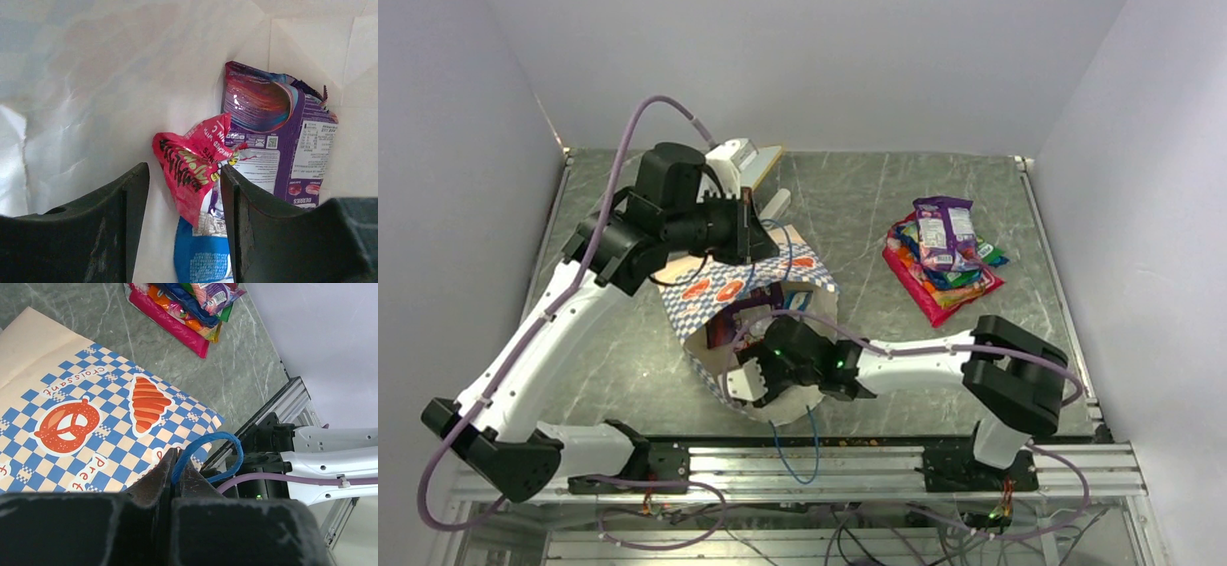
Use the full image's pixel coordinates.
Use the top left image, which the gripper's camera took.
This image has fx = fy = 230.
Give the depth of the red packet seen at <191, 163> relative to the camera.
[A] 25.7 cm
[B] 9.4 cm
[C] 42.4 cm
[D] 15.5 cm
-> D
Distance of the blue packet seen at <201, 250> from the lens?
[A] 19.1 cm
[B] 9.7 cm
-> A
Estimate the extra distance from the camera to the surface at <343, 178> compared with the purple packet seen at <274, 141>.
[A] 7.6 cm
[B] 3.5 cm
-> B
